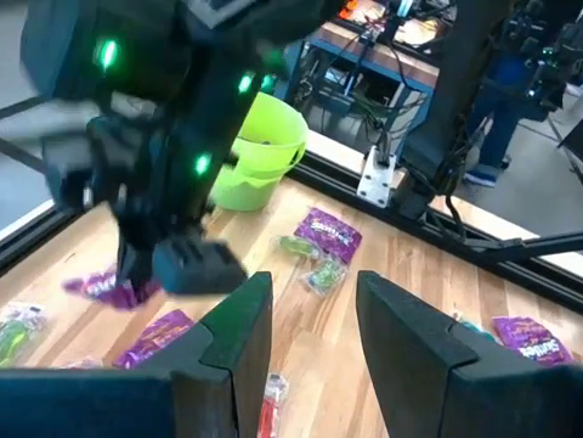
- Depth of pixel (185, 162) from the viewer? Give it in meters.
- 0.242 m
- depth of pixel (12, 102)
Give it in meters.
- 1.961 m
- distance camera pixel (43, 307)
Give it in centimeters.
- 34.9 cm
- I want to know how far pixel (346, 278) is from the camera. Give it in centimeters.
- 50.2 cm
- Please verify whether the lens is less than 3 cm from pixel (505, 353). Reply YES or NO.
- NO
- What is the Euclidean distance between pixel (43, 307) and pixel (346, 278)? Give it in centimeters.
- 33.3 cm
